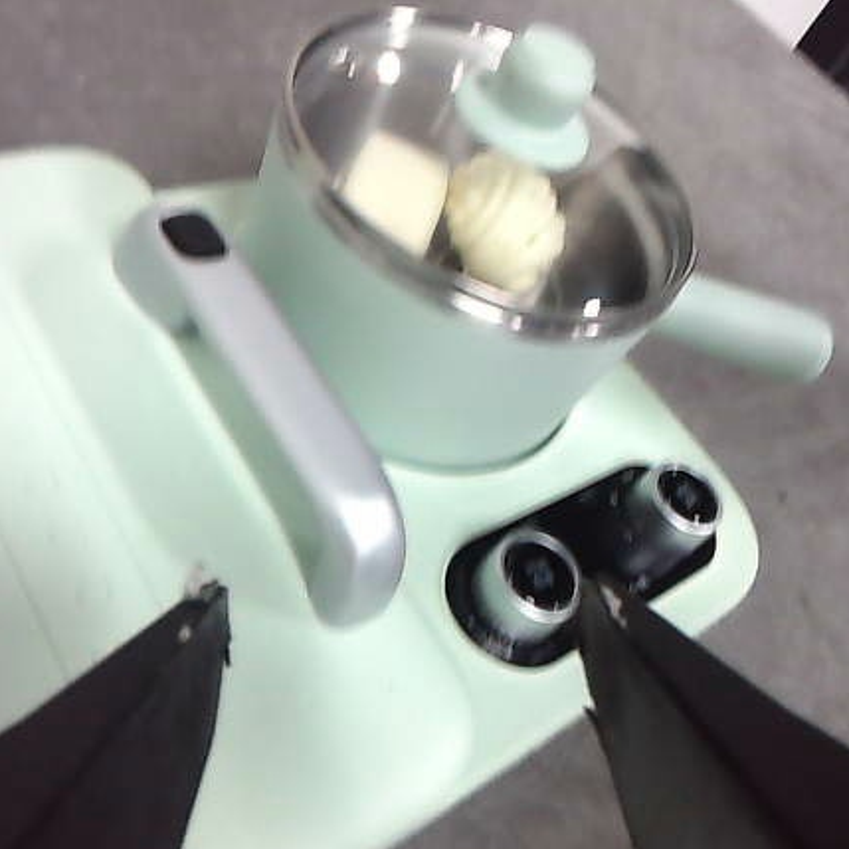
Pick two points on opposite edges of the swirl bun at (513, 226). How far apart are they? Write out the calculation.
Real span ≈ 4.9 cm
Opposite edges: (445, 193), (560, 250)
Apparent span = sqrt((560 - 445)^2 + (250 - 193)^2) = 128 px
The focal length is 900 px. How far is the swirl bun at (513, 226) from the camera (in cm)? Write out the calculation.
Distance from the camera = focal length * real span / apparent span = 900 * 4.9 / 128 = 34.5 cm
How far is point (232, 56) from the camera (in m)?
0.545
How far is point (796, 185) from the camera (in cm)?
70.7
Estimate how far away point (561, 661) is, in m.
0.293
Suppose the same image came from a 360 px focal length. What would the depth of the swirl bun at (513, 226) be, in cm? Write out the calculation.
Distance from the camera = focal length * real span / apparent span = 360 * 4.9 / 128 = 13.8 cm
